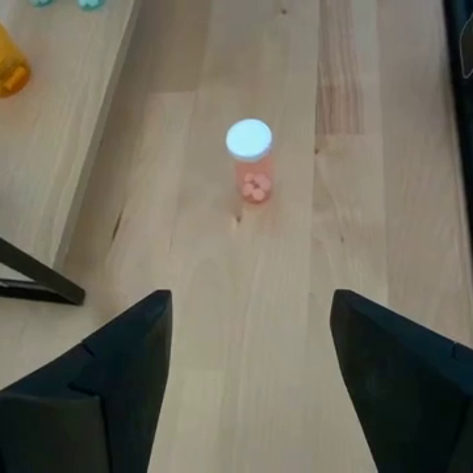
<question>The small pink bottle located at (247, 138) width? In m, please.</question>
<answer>~0.023 m</answer>
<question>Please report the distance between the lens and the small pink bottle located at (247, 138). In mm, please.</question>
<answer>~246 mm</answer>
